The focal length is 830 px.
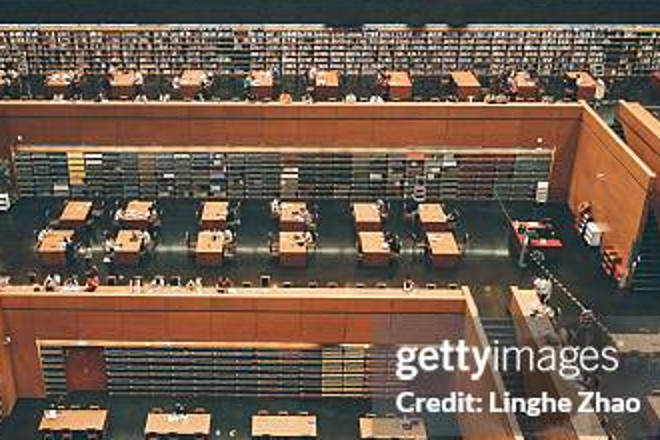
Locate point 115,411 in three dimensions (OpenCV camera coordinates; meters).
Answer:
(-4.41, 3.92, 16.55)

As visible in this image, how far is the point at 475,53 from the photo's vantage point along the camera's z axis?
79.1 ft

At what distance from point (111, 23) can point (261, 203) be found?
689 centimetres

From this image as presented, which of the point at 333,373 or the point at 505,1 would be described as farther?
the point at 505,1

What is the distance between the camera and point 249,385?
17105mm

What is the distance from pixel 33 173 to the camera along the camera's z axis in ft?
68.4

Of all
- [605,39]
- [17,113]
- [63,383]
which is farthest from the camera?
[605,39]

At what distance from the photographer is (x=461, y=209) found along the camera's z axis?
69.0ft

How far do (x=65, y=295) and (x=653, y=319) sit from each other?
1166cm

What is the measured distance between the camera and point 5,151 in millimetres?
20633

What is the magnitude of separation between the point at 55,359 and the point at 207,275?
141 inches

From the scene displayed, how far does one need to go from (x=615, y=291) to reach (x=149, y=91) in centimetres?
1281

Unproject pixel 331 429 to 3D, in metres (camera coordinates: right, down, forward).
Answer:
(0.01, 4.18, 16.48)

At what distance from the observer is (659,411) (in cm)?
1421

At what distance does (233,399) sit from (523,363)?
19.4ft

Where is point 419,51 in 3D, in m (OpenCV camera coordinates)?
(2.51, -4.83, 24.10)

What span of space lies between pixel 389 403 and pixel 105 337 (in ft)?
19.6

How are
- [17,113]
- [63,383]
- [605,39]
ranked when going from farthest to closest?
[605,39] → [17,113] → [63,383]

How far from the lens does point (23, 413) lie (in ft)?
53.9

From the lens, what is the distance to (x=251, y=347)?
16554 millimetres

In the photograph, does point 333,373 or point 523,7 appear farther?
point 523,7

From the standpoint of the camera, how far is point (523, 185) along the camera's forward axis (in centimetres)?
2159

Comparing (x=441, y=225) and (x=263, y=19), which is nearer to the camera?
(x=441, y=225)
